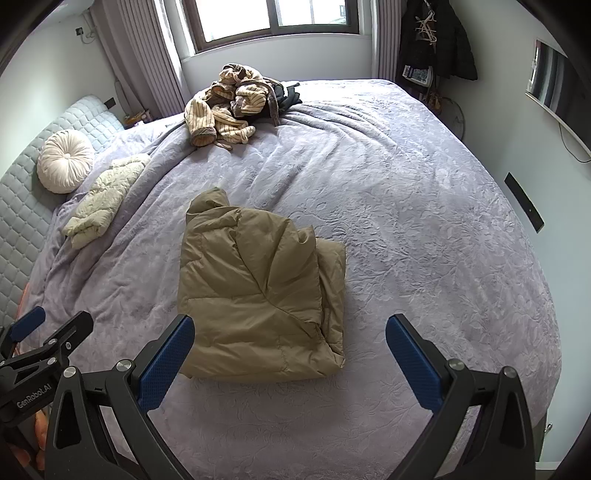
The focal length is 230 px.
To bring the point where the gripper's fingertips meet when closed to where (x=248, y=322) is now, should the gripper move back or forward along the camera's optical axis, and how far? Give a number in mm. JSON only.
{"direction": "forward", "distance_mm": 169}

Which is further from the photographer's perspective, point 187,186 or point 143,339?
point 187,186

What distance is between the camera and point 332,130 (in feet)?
2.315

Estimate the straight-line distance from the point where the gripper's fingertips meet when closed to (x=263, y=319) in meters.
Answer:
0.183

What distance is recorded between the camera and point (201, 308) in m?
0.312

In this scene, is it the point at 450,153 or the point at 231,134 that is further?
the point at 231,134

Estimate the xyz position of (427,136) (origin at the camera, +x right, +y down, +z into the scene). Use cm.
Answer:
(50.0, -41.9, 63.8)

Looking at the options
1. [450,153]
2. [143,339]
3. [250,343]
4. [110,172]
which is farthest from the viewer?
[110,172]

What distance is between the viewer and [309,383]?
318mm

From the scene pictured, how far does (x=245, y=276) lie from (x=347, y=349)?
0.663 feet

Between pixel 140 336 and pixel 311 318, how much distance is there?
375 millimetres

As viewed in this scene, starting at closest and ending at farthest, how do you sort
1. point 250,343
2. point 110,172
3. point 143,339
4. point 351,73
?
point 250,343, point 143,339, point 110,172, point 351,73

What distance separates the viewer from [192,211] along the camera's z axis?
0.410 m

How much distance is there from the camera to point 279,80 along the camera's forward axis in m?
1.362

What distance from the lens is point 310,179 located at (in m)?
0.576

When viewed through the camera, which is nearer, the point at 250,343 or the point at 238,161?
the point at 250,343

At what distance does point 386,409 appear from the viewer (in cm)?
27.4

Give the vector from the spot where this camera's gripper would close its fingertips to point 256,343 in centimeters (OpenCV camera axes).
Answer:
(-4.5, 8.7, 16.0)

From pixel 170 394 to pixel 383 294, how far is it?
0.438m

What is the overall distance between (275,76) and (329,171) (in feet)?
4.405

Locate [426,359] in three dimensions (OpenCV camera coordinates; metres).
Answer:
(0.054, 0.042, 0.071)

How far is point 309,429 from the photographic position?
10.78 inches

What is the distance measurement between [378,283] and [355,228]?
0.131 m

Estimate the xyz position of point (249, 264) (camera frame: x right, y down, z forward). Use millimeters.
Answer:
(-56, 18, 327)

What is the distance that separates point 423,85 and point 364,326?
1653 millimetres

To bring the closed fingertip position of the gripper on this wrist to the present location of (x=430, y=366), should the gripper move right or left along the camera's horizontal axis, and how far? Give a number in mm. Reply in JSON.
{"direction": "right", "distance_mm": 53}

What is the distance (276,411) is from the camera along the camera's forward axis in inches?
11.66
